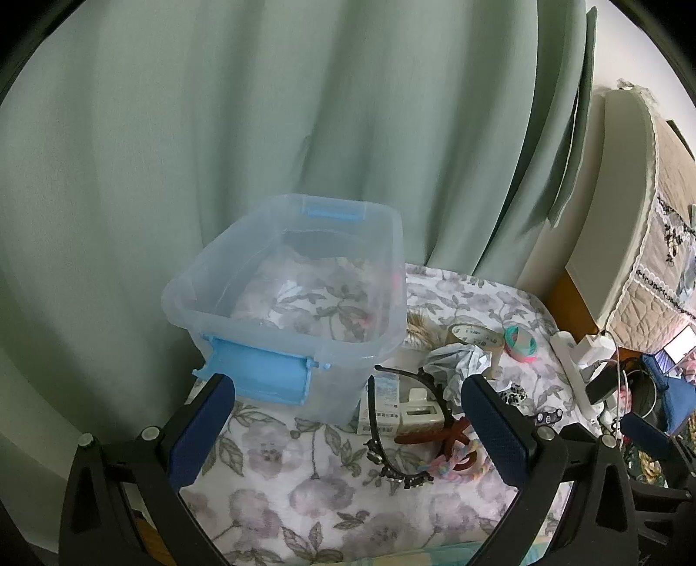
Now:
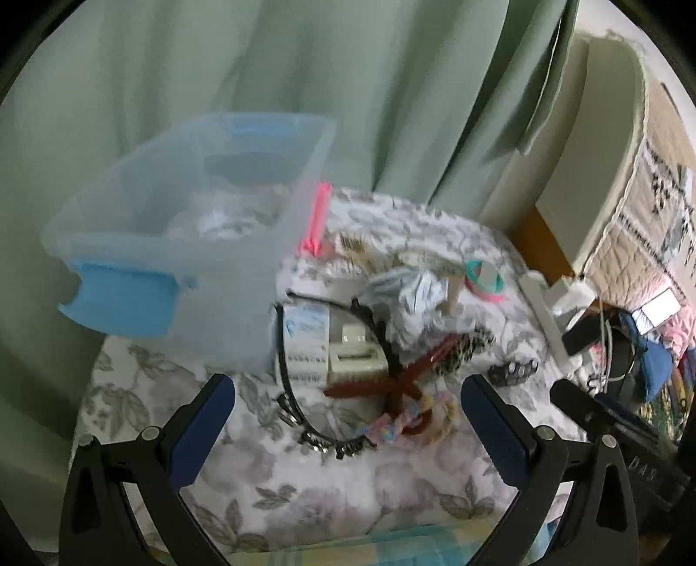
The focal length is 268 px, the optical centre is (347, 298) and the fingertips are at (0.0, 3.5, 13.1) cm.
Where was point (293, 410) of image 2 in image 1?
[379, 452]
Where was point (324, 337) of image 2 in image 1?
[396, 398]
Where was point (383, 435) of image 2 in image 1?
[440, 470]
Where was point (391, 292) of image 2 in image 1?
[449, 364]
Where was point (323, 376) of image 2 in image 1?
[395, 428]
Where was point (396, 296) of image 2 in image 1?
[453, 367]
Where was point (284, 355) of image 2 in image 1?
[374, 412]
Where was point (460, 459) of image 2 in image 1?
[496, 490]
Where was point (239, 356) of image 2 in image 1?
[327, 412]
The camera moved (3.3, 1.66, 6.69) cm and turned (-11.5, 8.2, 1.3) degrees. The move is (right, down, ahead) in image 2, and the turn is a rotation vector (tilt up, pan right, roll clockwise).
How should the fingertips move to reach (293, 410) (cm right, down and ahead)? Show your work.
In image 1: (379, 452)
Lens distortion: too large to triangulate
Estimated depth ≈ 19.7 cm
Right of the camera ≈ -4.3 cm
Down from the camera ≈ 9.0 cm
Offset = (right, down, depth) - fingertips = (-4.3, 9.0, 19.7) - (0.0, 3.5, 13.1) = (-4.3, 5.5, 6.6) cm
Between the fingers? no
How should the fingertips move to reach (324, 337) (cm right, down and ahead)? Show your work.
In image 1: (396, 398)
Lens distortion: too large to triangulate
Estimated depth ≈ 22.4 cm
Right of the camera = (x - centre x) * depth / focal length = (324 - 347) * 22.4 / 268 = -1.9 cm
Down from the camera = (y - centre y) * depth / focal length = (337 - 298) * 22.4 / 268 = 3.3 cm
Offset = (right, down, depth) - fingertips = (-1.9, 3.3, 22.4) - (0.0, 3.5, 13.1) = (-1.9, -0.2, 9.3) cm
Between the fingers? no
